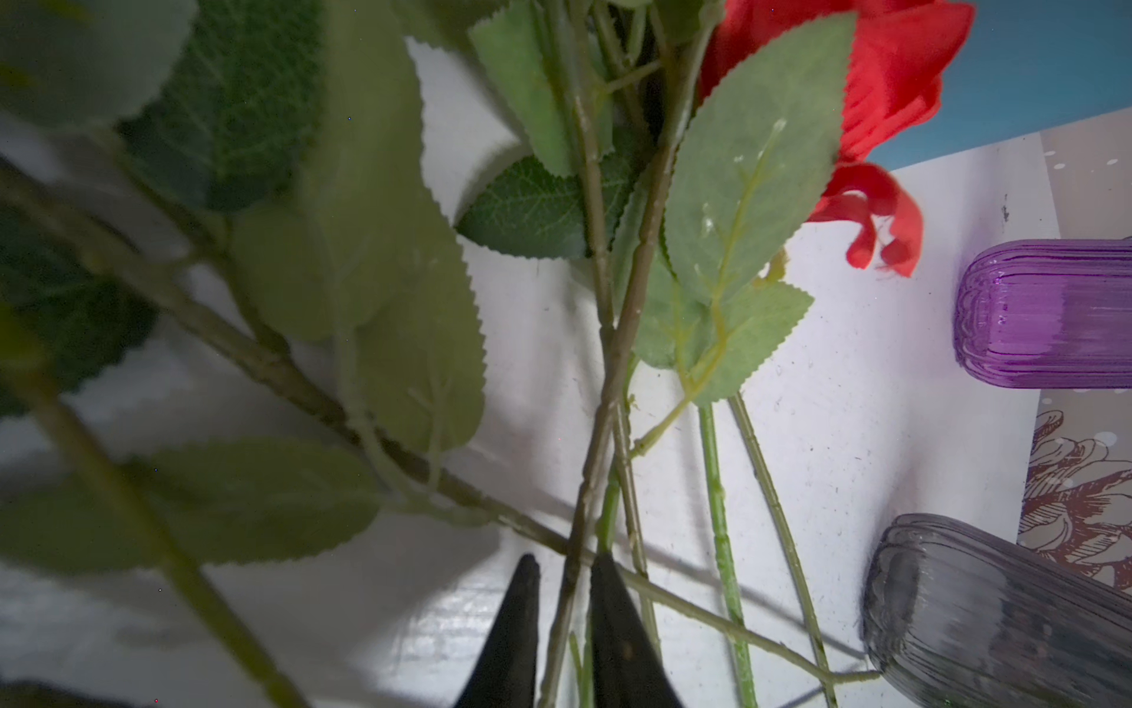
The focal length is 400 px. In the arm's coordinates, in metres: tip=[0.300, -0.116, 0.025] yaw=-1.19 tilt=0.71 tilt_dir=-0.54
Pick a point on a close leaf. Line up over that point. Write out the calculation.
Close leaf: at (218, 141)
Going straight down, the gripper lands at: (526, 544)
Gap right in the image ~ -0.059 m
Gap up in the image ~ 0.081 m
Image right, in the arm's axes = (cos(yaw), sin(yaw)) = (cos(-1.19), sin(-1.19)) = (0.372, -0.928)
Image up, in the arm's axes = (-sin(yaw), cos(yaw)) = (0.928, 0.372)
Move = gap right * image right + gap up * image up = -0.059 * (0.372, -0.928) + 0.081 * (0.928, 0.372) = (0.053, 0.085) m
Target = tip + move = (0.300, -0.116) + (0.053, 0.085) = (0.353, -0.031) m
Length of the move = sqrt(0.053**2 + 0.085**2) = 0.100 m
Lined up already (within 0.02 m)? 0.100 >= 0.02, so no
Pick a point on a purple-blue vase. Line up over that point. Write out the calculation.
Purple-blue vase: at (1012, 313)
Going straight down, the gripper lands at: (526, 544)
Gap right in the image ~ 0.373 m
Gap up in the image ~ 0.062 m
Image right, in the arm's axes = (cos(yaw), sin(yaw)) = (cos(-1.19), sin(-1.19)) = (0.372, -0.928)
Image up, in the arm's axes = (-sin(yaw), cos(yaw)) = (0.928, 0.372)
Move = gap right * image right + gap up * image up = 0.373 * (0.372, -0.928) + 0.062 * (0.928, 0.372) = (0.196, -0.323) m
Target = tip + move = (0.300, -0.116) + (0.196, -0.323) = (0.496, -0.439) m
Length of the move = sqrt(0.196**2 + (-0.323)**2) = 0.378 m
Lined up already (within 0.02 m)? 0.378 >= 0.02, so no
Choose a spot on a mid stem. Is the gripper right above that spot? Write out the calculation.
Mid stem: at (780, 517)
Going straight down, the gripper lands at: (526, 544)
Gap right in the image ~ 0.125 m
Gap up in the image ~ -0.024 m (as if seen from straight overhead; perspective puts the point's pixel above the landing spot)
Image right, in the arm's axes = (cos(yaw), sin(yaw)) = (cos(-1.19), sin(-1.19)) = (0.372, -0.928)
Image up, in the arm's axes = (-sin(yaw), cos(yaw)) = (0.928, 0.372)
Move = gap right * image right + gap up * image up = 0.125 * (0.372, -0.928) + (-0.024) * (0.928, 0.372) = (0.024, -0.125) m
Target = tip + move = (0.300, -0.116) + (0.024, -0.125) = (0.324, -0.241) m
Length of the move = sqrt(0.024**2 + (-0.125)**2) = 0.127 m
Lined up (within 0.02 m)? 0.127 >= 0.02, so no
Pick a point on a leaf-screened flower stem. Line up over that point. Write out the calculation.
Leaf-screened flower stem: at (171, 559)
Going straight down, the gripper lands at: (526, 544)
Gap right in the image ~ -0.069 m
Gap up in the image ~ 0.019 m (as if seen from straight overhead; perspective puts the point's pixel below the landing spot)
Image right, in the arm's axes = (cos(yaw), sin(yaw)) = (cos(-1.19), sin(-1.19)) = (0.372, -0.928)
Image up, in the arm's axes = (-sin(yaw), cos(yaw)) = (0.928, 0.372)
Move = gap right * image right + gap up * image up = -0.069 * (0.372, -0.928) + 0.019 * (0.928, 0.372) = (-0.008, 0.071) m
Target = tip + move = (0.300, -0.116) + (-0.008, 0.071) = (0.292, -0.045) m
Length of the move = sqrt((-0.008)**2 + 0.071**2) = 0.071 m
Lined up already (within 0.02 m)? 0.071 >= 0.02, so no
